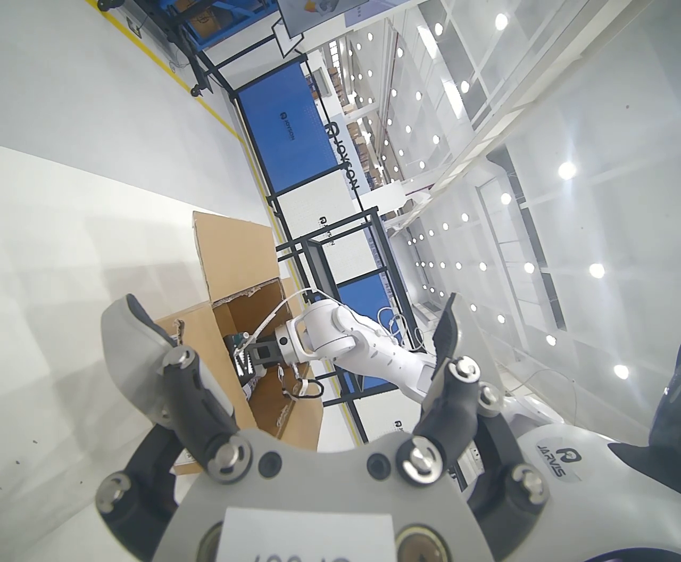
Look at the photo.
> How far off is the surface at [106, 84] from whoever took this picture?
128.7 centimetres
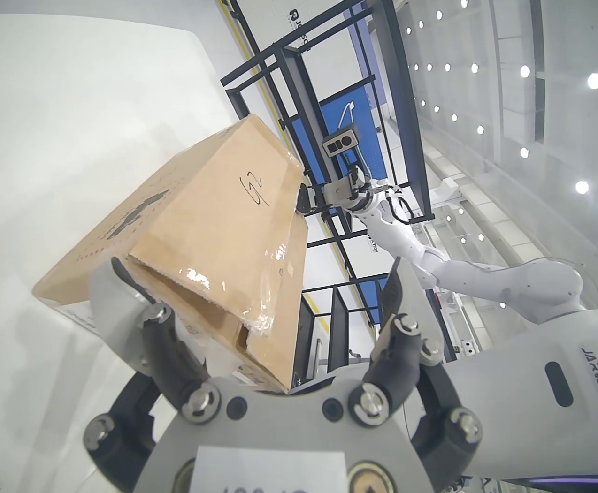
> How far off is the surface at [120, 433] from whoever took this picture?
6.1 centimetres
